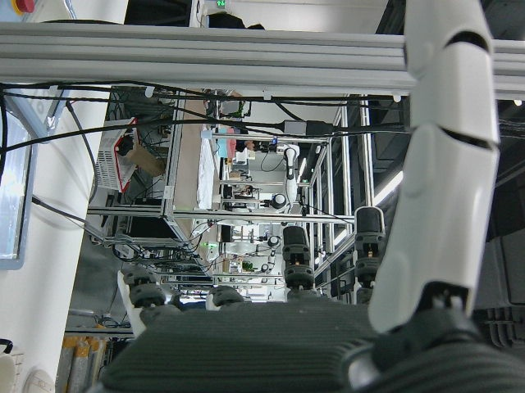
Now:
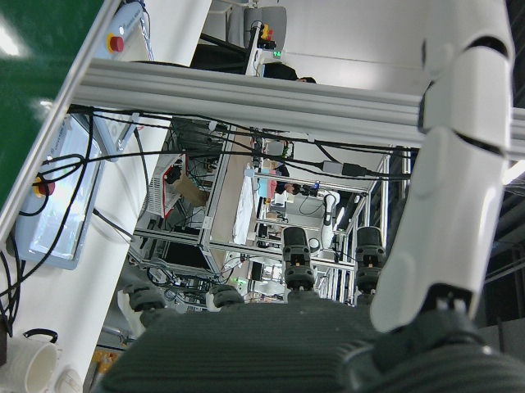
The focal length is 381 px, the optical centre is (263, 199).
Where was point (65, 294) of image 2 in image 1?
[16, 294]
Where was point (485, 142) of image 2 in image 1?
moved
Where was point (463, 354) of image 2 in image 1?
on the gripper
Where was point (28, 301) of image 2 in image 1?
out of view
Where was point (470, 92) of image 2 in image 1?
moved
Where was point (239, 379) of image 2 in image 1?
on the gripper
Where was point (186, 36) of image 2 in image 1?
out of view
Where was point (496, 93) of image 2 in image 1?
moved
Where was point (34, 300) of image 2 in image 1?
out of view
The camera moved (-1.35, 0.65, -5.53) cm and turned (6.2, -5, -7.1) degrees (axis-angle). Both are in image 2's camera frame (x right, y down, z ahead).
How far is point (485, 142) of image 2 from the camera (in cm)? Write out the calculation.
In image 1: it moved, so can't triangulate
Depth by eye ≈ 7.7 cm
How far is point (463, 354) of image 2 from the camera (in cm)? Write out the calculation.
In image 1: it moves with the camera, so can't triangulate
Depth by eye ≈ 6.4 cm
